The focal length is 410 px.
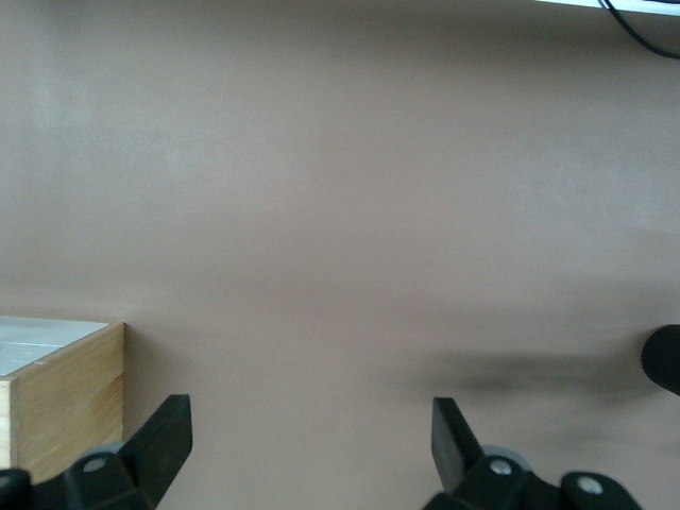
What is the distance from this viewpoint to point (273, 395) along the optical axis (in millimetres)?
592

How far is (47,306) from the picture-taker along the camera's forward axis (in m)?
0.579

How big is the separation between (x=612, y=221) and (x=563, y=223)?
6.9 centimetres

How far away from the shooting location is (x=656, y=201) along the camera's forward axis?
0.565m

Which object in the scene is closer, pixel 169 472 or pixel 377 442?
pixel 169 472

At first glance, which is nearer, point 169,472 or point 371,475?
point 169,472

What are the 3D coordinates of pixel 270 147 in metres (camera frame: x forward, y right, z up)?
(0.554, -0.097, 0.148)

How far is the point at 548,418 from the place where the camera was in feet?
1.957

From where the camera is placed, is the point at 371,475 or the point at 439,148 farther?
the point at 371,475

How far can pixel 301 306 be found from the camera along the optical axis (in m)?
0.578

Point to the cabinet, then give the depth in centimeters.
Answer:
[65, 404], 46.1 centimeters

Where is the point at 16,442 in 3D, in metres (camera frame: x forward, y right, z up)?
(0.395, -0.316, -0.180)

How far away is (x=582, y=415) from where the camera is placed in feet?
1.957

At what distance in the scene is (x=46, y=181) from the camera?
22.01 inches

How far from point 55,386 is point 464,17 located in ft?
2.182

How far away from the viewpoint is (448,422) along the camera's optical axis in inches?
5.04

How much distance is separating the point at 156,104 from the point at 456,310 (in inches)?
19.57

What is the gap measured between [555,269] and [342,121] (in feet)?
1.179
